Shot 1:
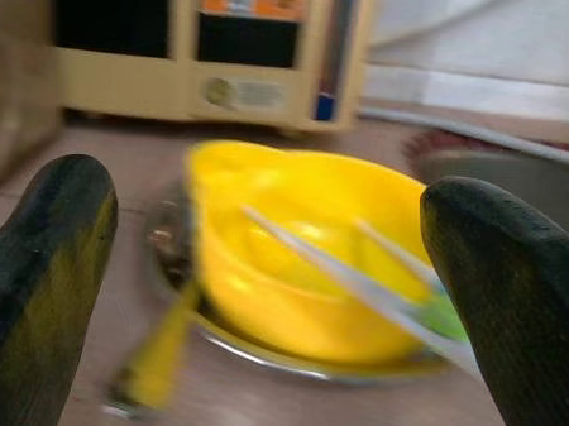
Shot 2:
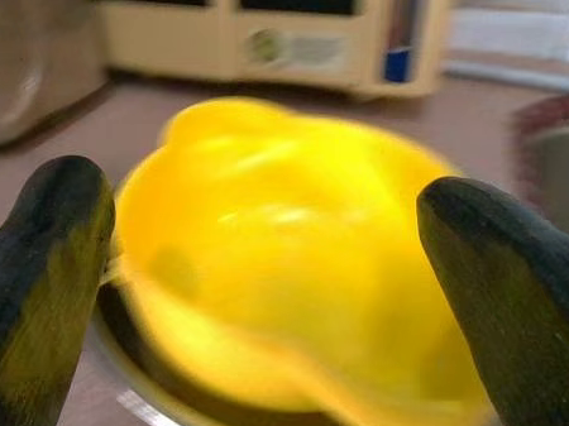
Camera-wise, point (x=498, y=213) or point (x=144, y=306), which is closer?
point (x=498, y=213)
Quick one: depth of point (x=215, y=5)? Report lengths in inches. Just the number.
11.2
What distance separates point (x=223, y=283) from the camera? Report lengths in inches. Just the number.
7.4
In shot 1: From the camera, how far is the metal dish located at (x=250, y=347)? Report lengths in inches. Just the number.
6.9
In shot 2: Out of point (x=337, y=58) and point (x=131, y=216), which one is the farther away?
point (x=337, y=58)
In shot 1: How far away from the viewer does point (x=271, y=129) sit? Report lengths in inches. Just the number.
15.4
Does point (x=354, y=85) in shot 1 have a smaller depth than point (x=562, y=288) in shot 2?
no
